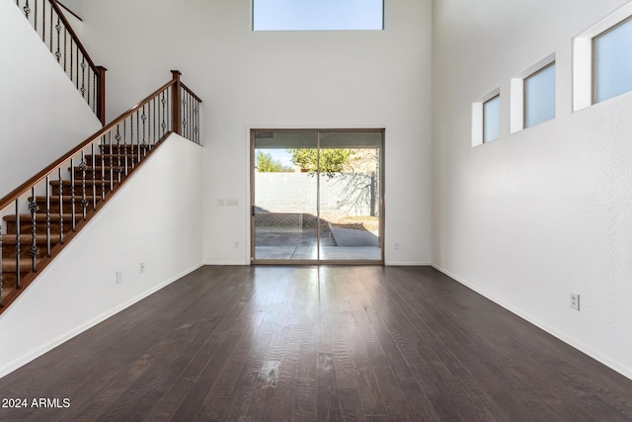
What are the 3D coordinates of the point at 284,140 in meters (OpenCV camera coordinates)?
(-0.54, -1.21, 6.25)

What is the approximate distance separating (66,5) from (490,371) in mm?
7825

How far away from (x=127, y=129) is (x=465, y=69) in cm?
535

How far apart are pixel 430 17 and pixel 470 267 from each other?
4.25 m

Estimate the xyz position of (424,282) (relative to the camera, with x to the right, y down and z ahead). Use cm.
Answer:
(147, 97, 493)

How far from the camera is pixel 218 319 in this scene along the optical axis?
3.32 meters

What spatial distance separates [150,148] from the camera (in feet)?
15.8

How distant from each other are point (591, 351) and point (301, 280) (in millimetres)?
3253

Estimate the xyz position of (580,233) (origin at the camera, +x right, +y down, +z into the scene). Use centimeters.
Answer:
(193, 17, 265)

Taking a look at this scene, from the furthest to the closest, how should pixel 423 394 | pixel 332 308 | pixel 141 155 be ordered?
pixel 141 155 → pixel 332 308 → pixel 423 394

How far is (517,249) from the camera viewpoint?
11.5 ft

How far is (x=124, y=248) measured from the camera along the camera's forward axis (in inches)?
148

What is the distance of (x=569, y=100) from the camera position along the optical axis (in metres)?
2.79

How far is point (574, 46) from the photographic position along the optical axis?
2.75 meters

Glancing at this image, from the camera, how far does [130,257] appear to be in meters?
3.88

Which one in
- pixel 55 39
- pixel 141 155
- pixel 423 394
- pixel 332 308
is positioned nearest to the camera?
pixel 423 394

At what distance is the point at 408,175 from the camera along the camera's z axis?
6.16m

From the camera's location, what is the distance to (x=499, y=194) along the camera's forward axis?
3908mm

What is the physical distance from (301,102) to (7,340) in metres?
4.99

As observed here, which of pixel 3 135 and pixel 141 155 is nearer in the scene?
pixel 3 135

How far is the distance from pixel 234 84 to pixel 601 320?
5.75 m

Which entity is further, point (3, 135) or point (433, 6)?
point (433, 6)

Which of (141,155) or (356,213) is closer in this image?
(141,155)
